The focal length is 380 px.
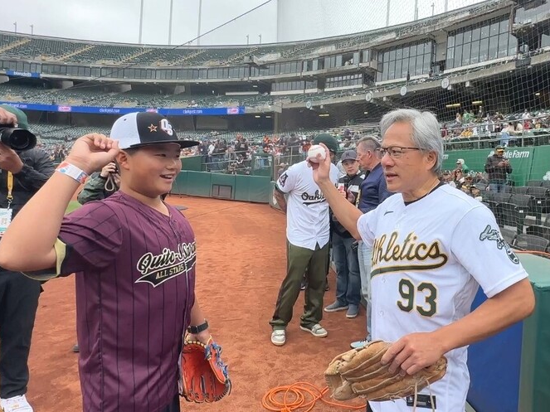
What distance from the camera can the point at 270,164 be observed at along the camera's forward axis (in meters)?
16.8

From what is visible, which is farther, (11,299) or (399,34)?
(399,34)

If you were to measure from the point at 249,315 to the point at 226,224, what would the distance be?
709cm

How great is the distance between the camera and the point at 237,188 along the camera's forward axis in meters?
17.7

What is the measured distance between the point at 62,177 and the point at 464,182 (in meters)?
8.60

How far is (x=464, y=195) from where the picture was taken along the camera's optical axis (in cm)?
149

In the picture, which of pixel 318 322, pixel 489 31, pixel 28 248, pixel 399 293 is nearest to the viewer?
pixel 28 248

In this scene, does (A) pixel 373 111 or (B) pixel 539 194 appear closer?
(B) pixel 539 194

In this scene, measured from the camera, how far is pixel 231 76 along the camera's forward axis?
49.1 metres

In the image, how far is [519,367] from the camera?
6.39 feet

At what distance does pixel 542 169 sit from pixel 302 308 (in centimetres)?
739

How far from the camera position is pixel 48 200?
1200 mm

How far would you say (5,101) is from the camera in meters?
43.3

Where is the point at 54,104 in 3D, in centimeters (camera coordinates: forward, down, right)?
(4510, -1183, -2574)

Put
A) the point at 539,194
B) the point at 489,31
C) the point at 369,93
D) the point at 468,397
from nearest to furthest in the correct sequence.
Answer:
the point at 468,397, the point at 539,194, the point at 489,31, the point at 369,93

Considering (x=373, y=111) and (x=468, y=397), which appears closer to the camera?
(x=468, y=397)

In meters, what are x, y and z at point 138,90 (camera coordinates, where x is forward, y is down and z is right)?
(52.36, -15.78, -18.69)

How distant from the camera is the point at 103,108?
4558 centimetres

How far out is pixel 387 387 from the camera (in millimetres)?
1289

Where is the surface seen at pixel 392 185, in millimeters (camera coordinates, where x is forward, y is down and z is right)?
(1584, -88, 501)

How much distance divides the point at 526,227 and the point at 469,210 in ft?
21.4

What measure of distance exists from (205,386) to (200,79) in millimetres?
52710

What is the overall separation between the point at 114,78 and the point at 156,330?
55.4 metres
